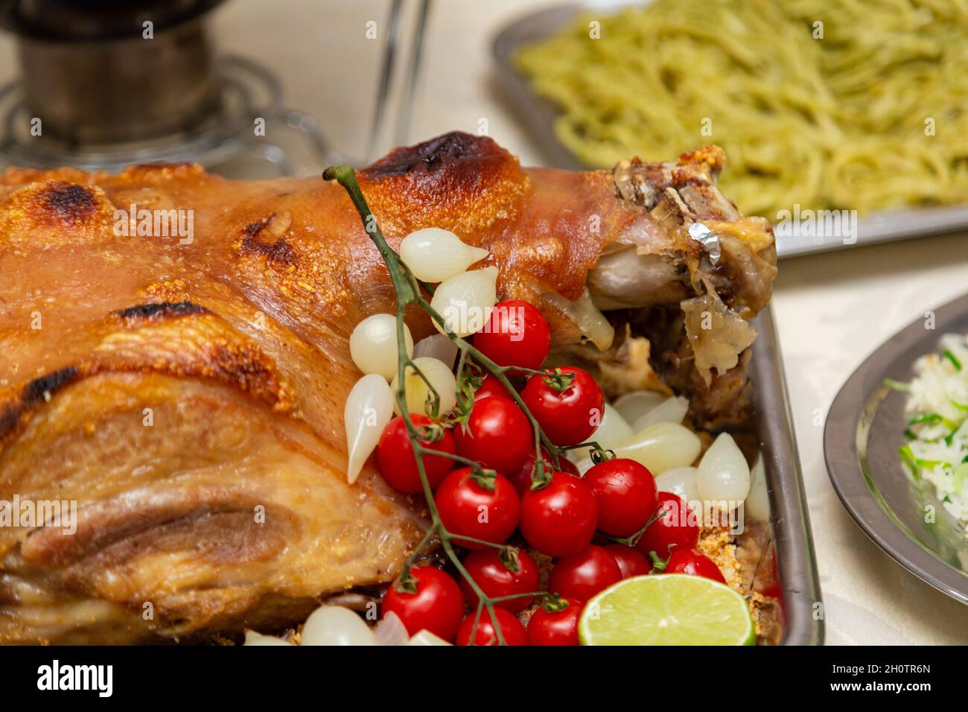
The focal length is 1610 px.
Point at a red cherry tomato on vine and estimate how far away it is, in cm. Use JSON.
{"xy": [558, 515], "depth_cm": 48.1}
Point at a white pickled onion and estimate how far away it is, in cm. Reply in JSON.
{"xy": [365, 419], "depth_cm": 49.7}
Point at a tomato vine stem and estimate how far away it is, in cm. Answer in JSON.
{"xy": [465, 348], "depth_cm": 48.3}
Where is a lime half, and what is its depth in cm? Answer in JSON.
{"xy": [667, 612], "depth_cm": 47.0}
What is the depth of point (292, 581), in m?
0.49
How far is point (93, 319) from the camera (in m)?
0.49
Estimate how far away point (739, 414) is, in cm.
56.1
